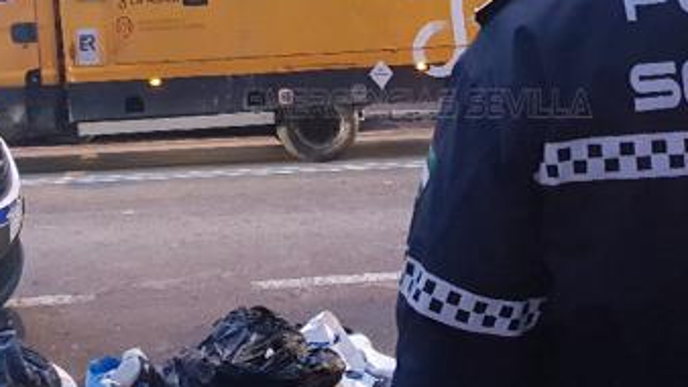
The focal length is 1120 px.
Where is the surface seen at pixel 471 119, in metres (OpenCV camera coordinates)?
(0.14, -0.08, 1.24)

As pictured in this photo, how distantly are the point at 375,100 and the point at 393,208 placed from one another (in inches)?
106

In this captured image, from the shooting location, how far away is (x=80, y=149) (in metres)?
11.3

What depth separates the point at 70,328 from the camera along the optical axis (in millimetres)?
5336

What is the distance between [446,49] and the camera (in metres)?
10.4

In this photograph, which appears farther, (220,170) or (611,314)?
(220,170)

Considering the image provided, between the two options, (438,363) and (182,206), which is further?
(182,206)

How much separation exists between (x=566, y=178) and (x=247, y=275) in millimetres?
5046

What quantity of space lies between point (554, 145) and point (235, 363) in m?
1.72

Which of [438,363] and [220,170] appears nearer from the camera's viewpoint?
[438,363]

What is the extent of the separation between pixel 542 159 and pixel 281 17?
9.14m

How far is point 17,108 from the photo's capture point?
399 inches

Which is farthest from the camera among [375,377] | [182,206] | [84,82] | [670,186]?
[84,82]

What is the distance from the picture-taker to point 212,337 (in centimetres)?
295

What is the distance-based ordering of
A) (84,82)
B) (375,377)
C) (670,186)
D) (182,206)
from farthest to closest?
(84,82), (182,206), (375,377), (670,186)

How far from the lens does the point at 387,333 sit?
16.8ft

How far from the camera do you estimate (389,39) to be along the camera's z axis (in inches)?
407

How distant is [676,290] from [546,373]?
0.64 feet

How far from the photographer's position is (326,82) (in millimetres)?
10336

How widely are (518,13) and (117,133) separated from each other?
30.6ft

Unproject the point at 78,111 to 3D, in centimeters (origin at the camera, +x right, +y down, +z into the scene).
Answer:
(-241, -75, 1009)

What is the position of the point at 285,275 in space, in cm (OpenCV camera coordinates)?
(-32, 45, 615)

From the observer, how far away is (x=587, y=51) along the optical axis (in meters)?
1.19
